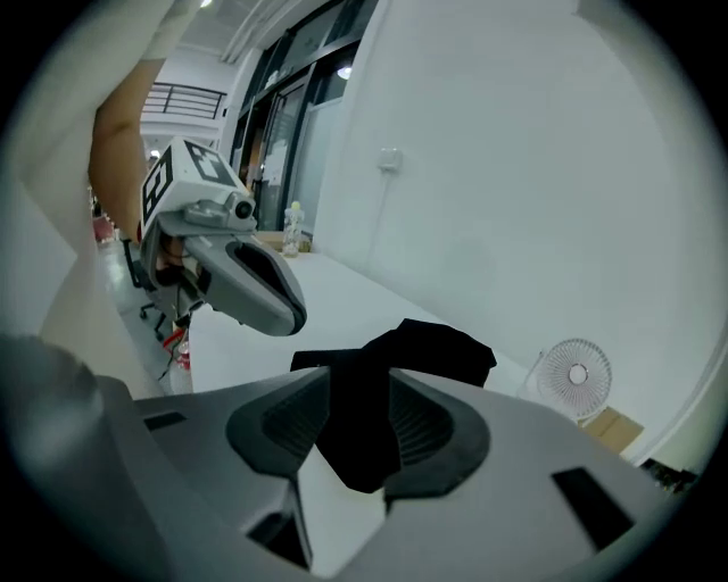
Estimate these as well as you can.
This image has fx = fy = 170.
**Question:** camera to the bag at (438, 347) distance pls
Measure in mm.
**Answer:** Estimated at 317 millimeters.

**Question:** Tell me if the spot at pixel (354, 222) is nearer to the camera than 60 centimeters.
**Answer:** No

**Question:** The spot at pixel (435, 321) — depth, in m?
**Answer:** Around 0.502 meters.

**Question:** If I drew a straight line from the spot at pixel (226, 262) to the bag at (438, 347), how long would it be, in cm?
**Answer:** Around 35.5 centimeters.

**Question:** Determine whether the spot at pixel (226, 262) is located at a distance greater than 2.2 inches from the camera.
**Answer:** Yes

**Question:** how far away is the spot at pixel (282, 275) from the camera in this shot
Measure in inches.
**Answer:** 5.9 inches.

